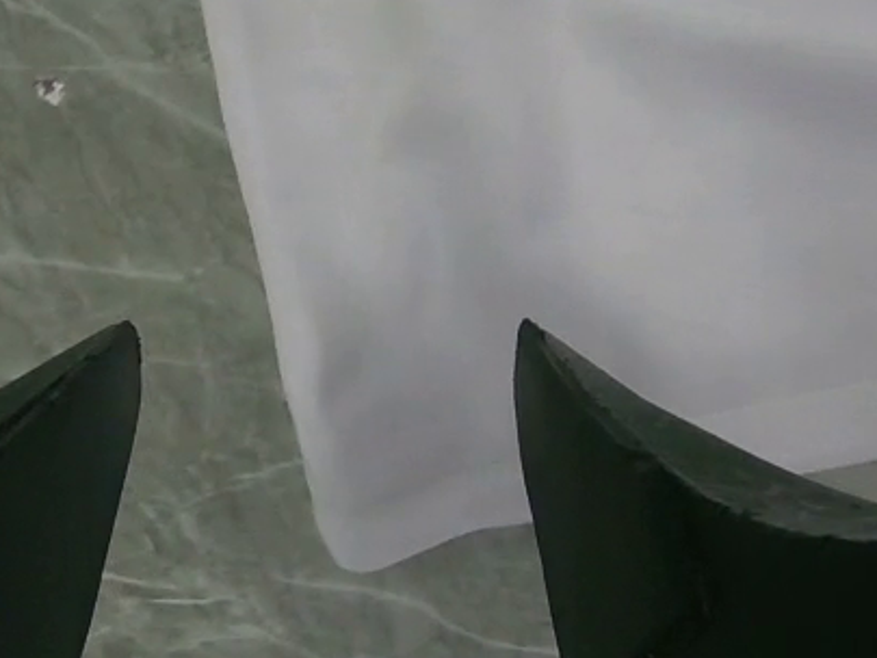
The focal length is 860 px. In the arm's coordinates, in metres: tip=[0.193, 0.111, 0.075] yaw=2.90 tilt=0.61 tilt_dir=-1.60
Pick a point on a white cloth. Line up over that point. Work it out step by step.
White cloth: pixel (618, 29)
Spot straight below the gripper: (371, 243)
Gap right in the image ≈ 0.054 m
Gap up in the image ≈ 0.051 m
Image right, in the arm's axes = (cos(yaw), sin(yaw)) = (cos(2.90), sin(2.90)) = (-0.971, 0.239)
Image up, in the arm's axes = (-sin(yaw), cos(yaw)) = (-0.239, -0.971)
Move = gap right · image right + gap up · image up = 0.054 · (-0.971, 0.239) + 0.051 · (-0.239, -0.971) = (-0.065, -0.037) m
New position = tip + move = (0.193, 0.111) + (-0.065, -0.037) = (0.128, 0.074) m
Length of the move = √((-0.065)² + (-0.037)²) = 0.075 m
Already lined up (within 0.02 m)? 0.075 ≥ 0.02, so no
